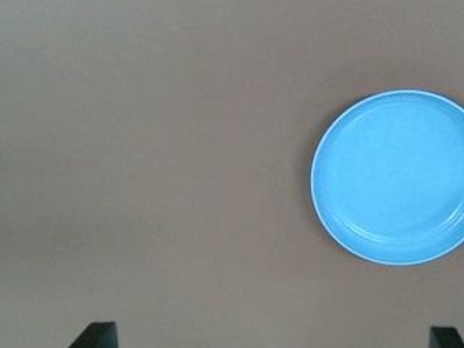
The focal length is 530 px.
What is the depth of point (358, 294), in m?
0.631
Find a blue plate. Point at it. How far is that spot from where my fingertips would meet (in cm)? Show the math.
Where the fingertips would meet: at (278, 339), depth ~ 16.4 cm
Blue plate: at (401, 178), depth ~ 58.6 cm
Ahead = object depth - fingertip depth = 58.6 - 16.4 = 42.2 cm
Right of the fingertips ~ 10.9 cm
Down from the fingertips ~ -2.5 cm
Distance = sqrt(ahead**2 + right**2 + down**2) = sqrt(42.2**2 + 10.9**2 + (-2.5)**2) = 43.7 cm
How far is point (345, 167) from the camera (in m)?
0.582
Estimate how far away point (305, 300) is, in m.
0.634
